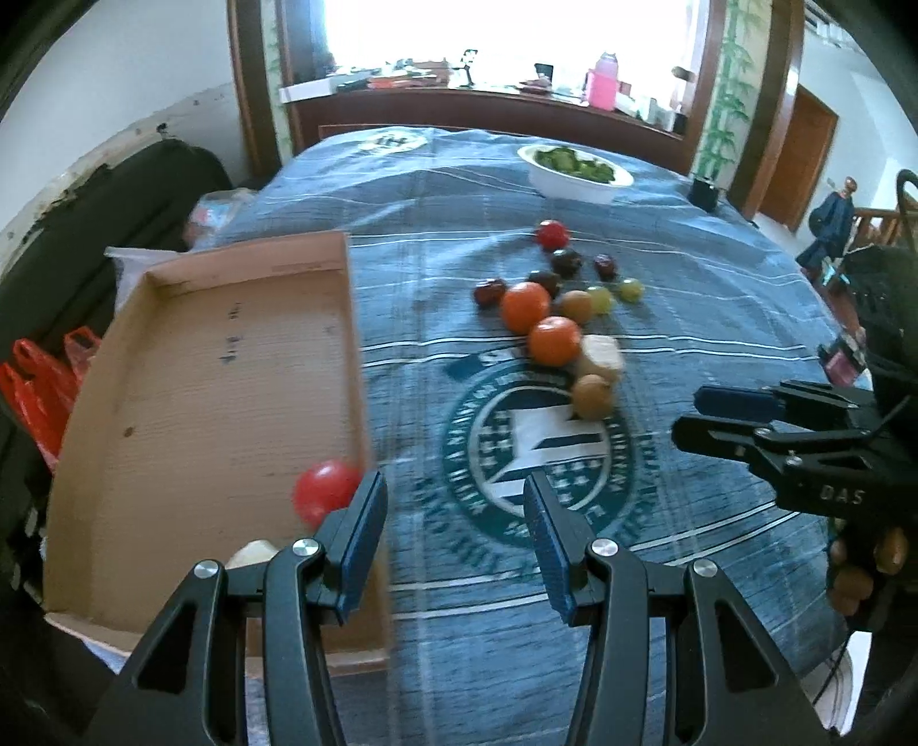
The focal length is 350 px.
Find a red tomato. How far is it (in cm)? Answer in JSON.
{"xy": [325, 491], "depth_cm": 14.5}
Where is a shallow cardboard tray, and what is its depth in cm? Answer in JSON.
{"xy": [190, 368], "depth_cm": 20.5}
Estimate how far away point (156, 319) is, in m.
0.23
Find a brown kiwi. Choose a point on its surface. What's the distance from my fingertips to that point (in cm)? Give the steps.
Where the fingertips would meet: at (454, 480), depth: about 13.1 cm
Brown kiwi: at (594, 396), depth: about 19.5 cm
Ahead = object depth - fingertip depth = 19.5 - 13.1 = 6.4 cm
Right of the fingertips: about 8.1 cm
Down from the fingertips: about -3.0 cm
Distance = sqrt(ahead^2 + right^2 + down^2) = sqrt(6.4^2 + 8.1^2 + (-3.0)^2) = 10.8 cm
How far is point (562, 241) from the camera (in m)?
0.31
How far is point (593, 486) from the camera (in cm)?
18.2
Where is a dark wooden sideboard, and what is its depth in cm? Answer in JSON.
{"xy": [488, 112], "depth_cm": 69.9}
